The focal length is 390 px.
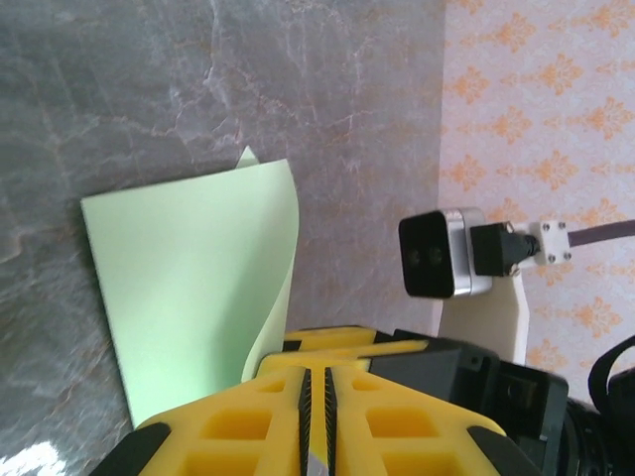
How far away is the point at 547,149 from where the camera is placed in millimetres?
582

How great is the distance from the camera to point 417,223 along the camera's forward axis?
0.193 meters

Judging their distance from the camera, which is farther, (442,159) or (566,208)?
(442,159)

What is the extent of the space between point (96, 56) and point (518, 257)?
16.8cm

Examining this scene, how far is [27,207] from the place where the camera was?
0.089 m

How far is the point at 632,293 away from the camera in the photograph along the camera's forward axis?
21.18 inches

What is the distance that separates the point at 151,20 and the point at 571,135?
0.628 metres

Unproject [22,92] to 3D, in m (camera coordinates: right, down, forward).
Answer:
(-0.066, -0.033, 0.087)

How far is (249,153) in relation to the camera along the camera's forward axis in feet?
0.538

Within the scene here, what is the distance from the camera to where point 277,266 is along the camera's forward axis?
0.520 ft

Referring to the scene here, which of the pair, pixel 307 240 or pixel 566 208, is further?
pixel 566 208

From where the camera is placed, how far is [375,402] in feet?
0.233

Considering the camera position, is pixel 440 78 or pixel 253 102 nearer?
pixel 253 102

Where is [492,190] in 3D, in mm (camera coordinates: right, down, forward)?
(285, -76, 616)

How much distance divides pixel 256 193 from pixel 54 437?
0.330ft

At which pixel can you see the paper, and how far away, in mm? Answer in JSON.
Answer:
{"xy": [190, 279], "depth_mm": 131}

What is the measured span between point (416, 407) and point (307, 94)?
175 mm

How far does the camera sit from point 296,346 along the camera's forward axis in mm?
168
